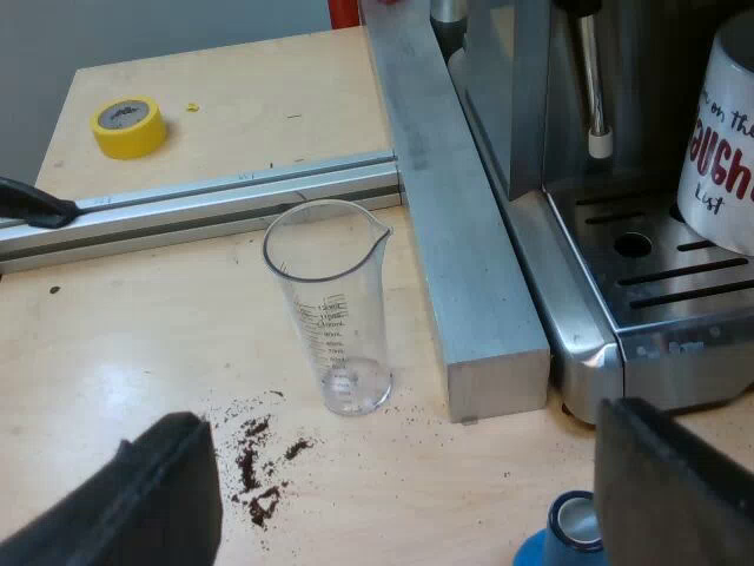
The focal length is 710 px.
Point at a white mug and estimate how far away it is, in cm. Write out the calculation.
Pixel: (721, 153)
Endpoints: (715, 37), (715, 243)
Apparent span = 243 − 37 = 206 px
Actual span ≈ 10.1 cm
Distance from the camera = focal length × actual span ÷ apparent span = 710 × 10.1 ÷ 206 = 34.8 cm
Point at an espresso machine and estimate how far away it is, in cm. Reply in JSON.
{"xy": [553, 94], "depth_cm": 37.5}
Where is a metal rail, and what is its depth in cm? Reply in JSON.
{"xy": [200, 201], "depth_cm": 50.0}
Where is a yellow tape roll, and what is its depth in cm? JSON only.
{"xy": [130, 126], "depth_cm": 58.2}
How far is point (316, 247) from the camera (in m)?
0.36
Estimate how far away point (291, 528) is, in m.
0.35
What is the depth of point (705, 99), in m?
0.34
